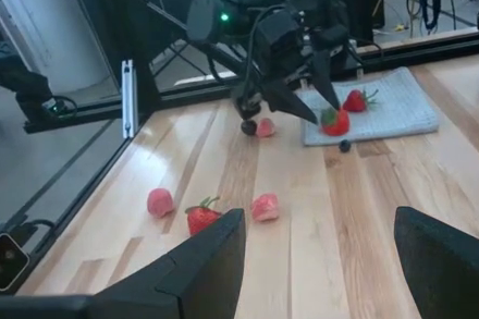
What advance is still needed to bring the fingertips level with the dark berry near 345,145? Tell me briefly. 33.8 centimeters more.
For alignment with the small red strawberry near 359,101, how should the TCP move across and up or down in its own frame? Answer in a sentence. It's 9.5 centimeters right and 4.8 centimeters down.
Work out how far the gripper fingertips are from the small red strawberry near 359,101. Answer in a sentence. I estimate 43.0 centimeters.
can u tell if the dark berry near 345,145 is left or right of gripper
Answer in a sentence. For the dark berry near 345,145, it's right.
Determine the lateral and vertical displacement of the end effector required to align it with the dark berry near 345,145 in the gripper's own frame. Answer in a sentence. Move 6.4 centimeters right and 8.8 centimeters down.
